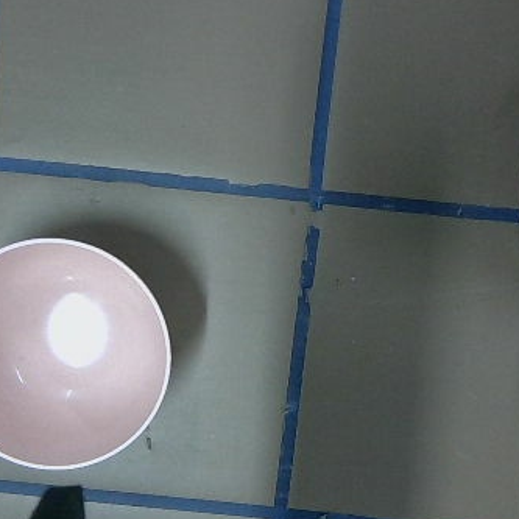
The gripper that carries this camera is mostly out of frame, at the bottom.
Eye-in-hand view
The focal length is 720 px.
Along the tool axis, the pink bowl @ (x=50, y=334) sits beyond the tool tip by 35.2 cm.
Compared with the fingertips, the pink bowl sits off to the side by 15.4 cm to the left.
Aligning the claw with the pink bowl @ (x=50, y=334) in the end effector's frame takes 15.4 cm to the left and 4.8 cm down.
